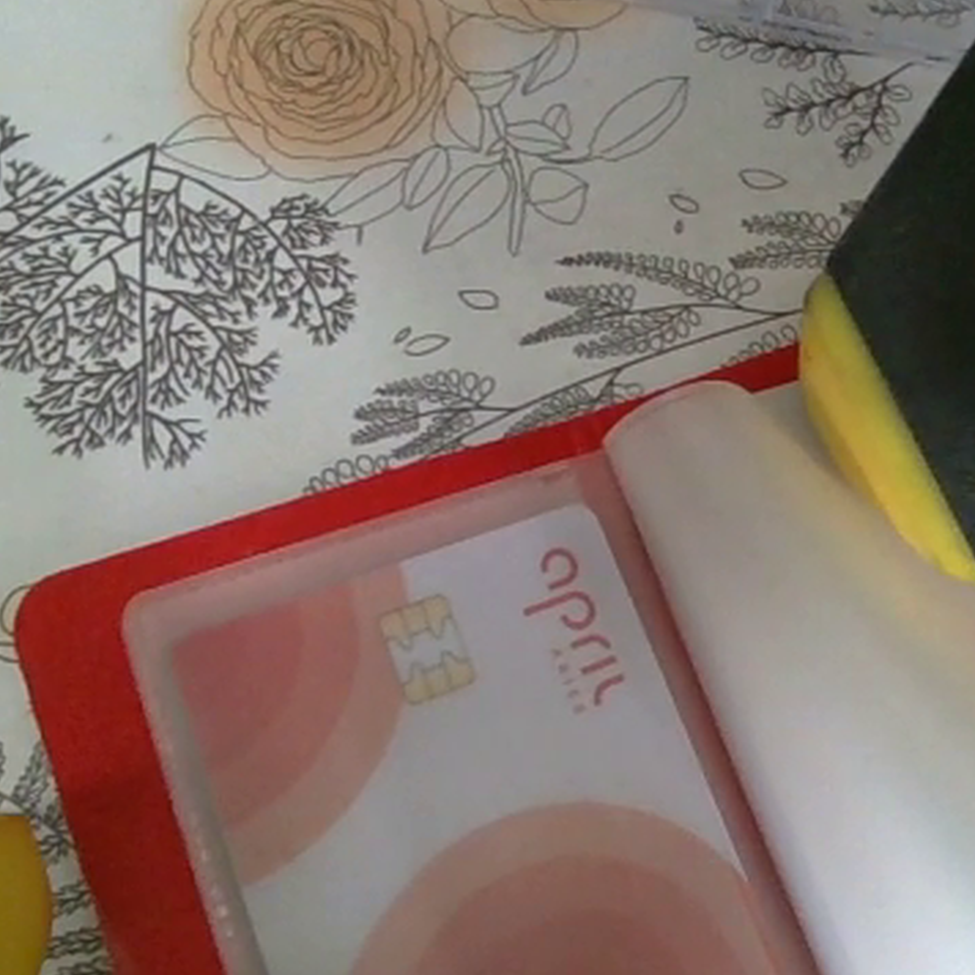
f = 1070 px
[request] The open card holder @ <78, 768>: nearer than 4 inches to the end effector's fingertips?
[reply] Yes.
